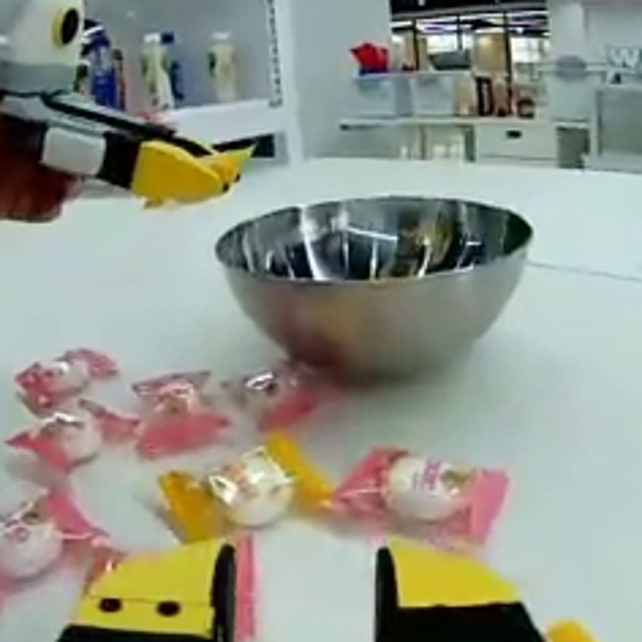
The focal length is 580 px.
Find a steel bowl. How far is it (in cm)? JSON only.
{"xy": [374, 284], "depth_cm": 27.3}
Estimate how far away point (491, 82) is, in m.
2.50
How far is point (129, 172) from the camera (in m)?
0.29
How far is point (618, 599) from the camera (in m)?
0.17
